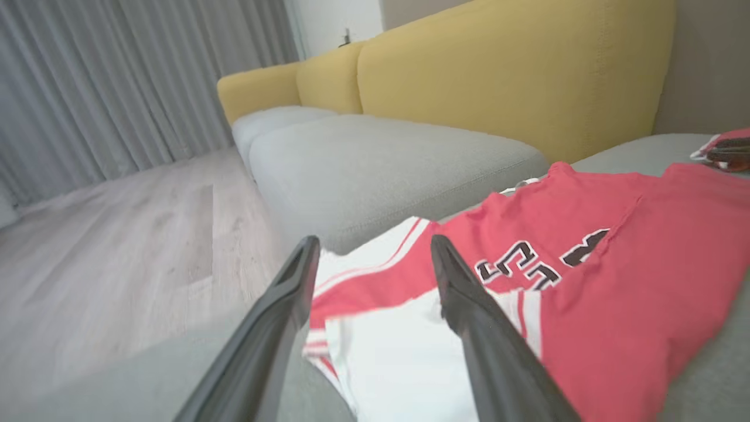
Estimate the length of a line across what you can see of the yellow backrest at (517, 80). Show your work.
Physical span ≈ 110.7 cm
Edge pixels: (358, 80), (662, 80)
Span in the image = 662 - 358 = 304 px
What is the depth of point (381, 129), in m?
0.874
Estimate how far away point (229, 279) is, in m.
0.945
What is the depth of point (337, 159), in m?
0.678
